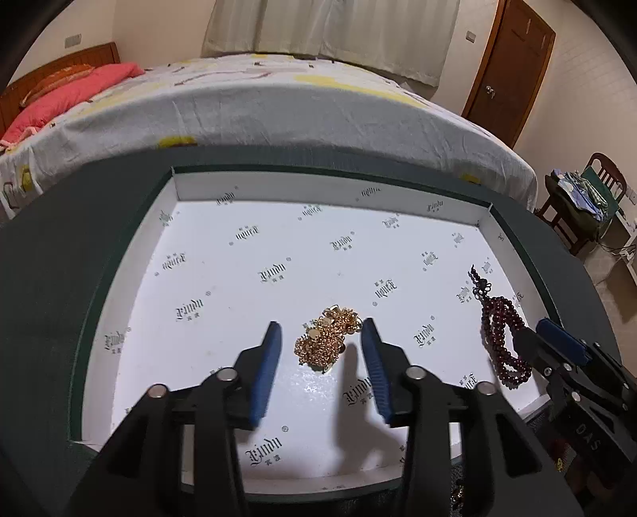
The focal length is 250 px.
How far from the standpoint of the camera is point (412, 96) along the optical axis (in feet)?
1.61

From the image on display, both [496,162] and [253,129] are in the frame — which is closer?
[253,129]

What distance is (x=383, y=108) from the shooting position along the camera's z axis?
1.087 ft

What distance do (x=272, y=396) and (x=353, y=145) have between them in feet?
1.23

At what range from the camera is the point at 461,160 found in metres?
0.39

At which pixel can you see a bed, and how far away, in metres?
(278,99), 0.311 metres

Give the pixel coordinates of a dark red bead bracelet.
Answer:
(499, 341)

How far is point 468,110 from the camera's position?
57.06 inches

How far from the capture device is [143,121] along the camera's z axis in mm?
282

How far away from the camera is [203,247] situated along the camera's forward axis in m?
0.16

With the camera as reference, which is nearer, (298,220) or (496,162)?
(298,220)

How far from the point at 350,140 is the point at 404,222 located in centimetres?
22.0

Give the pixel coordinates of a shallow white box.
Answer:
(318, 191)

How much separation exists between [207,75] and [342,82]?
359 mm

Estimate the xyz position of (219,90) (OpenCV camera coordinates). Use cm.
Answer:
(-16.3, -28.4, 28.8)

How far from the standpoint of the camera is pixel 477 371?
0.13m

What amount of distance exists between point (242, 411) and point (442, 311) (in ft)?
0.49

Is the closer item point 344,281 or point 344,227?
point 344,281

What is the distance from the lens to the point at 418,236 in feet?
0.68

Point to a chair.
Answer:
(581,219)

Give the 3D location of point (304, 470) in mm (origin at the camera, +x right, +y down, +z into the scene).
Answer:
(-8, 98, 87)
